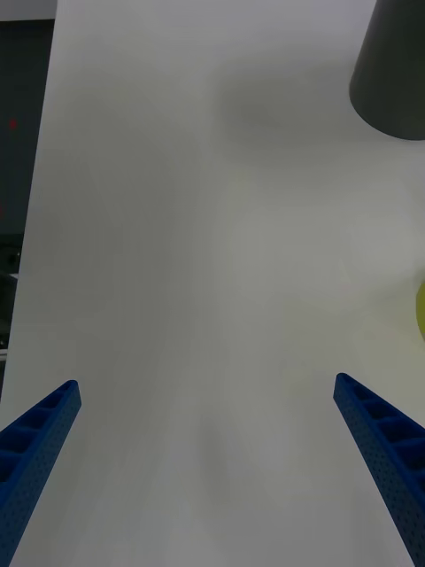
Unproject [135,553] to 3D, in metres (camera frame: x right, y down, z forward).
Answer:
(-0.059, 0.212, 0.273)

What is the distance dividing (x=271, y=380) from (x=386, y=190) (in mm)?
279

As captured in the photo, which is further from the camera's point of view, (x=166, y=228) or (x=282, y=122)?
(x=282, y=122)

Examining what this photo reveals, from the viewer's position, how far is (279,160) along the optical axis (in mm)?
429

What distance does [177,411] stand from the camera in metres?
0.32

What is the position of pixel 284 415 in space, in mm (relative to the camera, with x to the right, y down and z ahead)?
(70, 120, 322)

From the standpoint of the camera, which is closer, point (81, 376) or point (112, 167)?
point (81, 376)

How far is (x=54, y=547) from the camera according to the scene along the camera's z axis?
0.880 feet

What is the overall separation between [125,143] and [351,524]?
1.506 feet

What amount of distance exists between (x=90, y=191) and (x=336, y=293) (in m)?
0.29

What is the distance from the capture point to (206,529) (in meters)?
0.28

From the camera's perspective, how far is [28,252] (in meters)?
0.36

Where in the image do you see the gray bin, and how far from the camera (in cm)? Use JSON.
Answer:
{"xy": [390, 81], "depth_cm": 39.9}

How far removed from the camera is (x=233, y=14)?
52.5 cm

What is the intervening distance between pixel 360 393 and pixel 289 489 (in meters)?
0.20

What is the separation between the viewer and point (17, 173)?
135.6 cm

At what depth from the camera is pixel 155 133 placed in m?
0.43

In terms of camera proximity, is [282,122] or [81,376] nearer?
[81,376]
